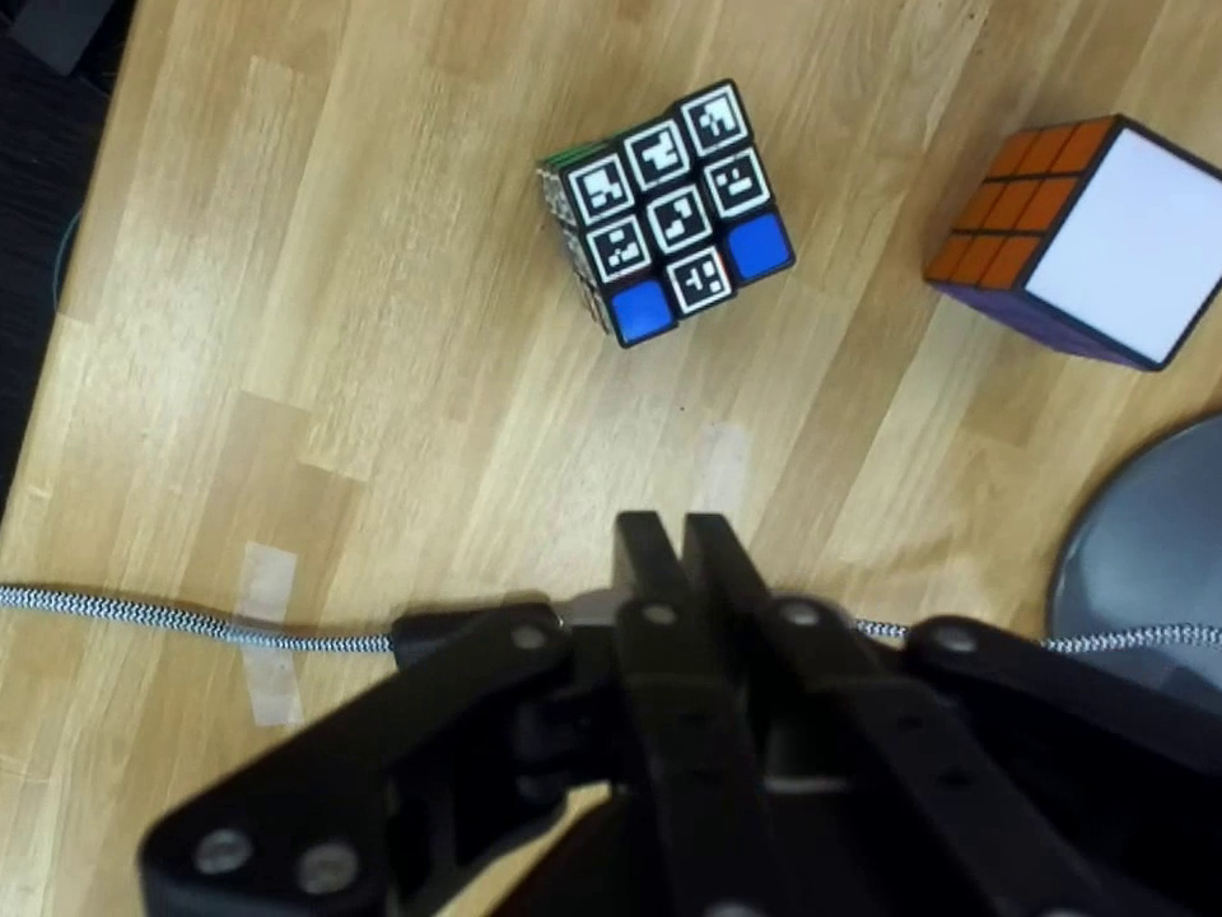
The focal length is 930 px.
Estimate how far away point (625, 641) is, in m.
0.121
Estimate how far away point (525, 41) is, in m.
0.302
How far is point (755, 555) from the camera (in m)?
0.346
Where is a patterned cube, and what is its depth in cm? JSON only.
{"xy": [1101, 237], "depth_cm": 27.1}
